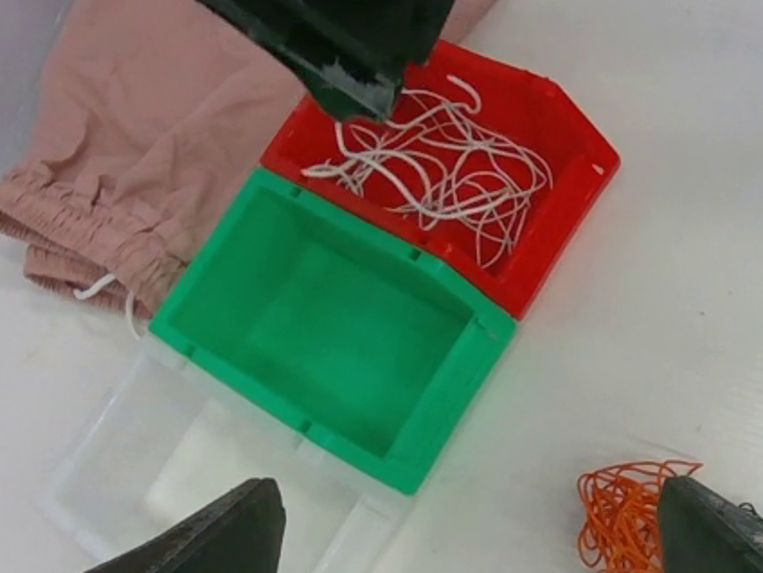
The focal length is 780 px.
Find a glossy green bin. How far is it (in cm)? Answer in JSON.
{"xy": [321, 316], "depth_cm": 52.4}
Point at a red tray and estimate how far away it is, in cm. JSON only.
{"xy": [531, 114], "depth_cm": 47.3}
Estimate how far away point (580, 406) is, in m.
0.472
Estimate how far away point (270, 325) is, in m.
0.530
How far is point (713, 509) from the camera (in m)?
0.119
